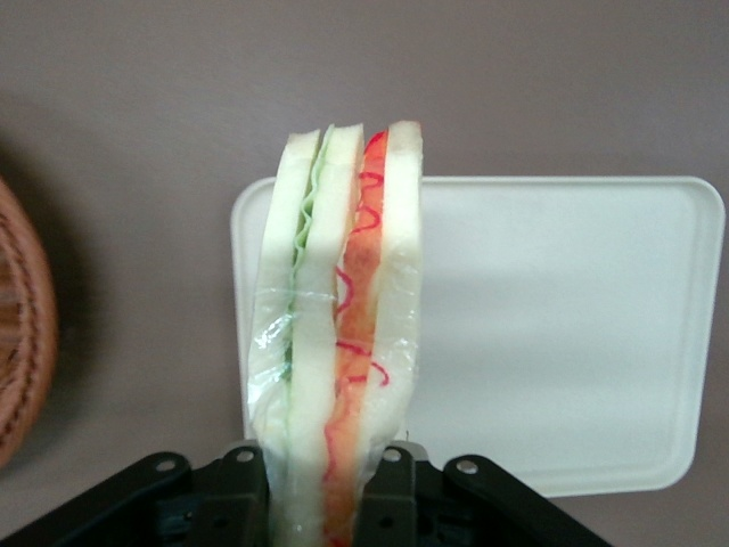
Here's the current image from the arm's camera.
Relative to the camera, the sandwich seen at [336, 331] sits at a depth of 11.9 centimeters.
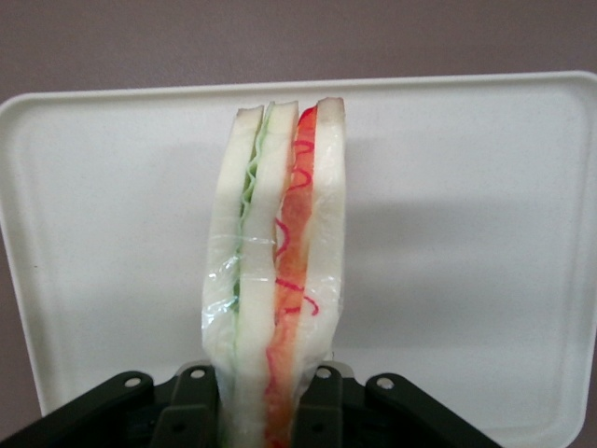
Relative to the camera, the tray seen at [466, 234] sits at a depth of 23.7 centimeters.
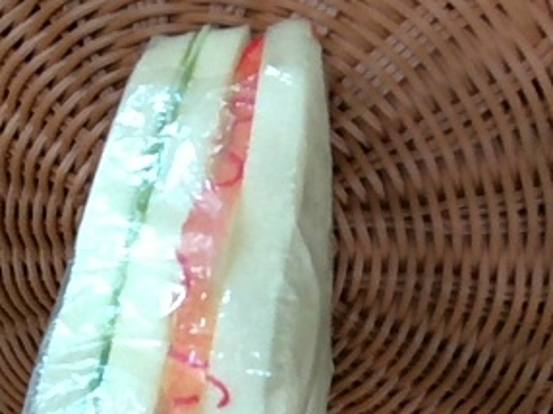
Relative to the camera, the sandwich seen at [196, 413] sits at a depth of 14.3 centimeters.
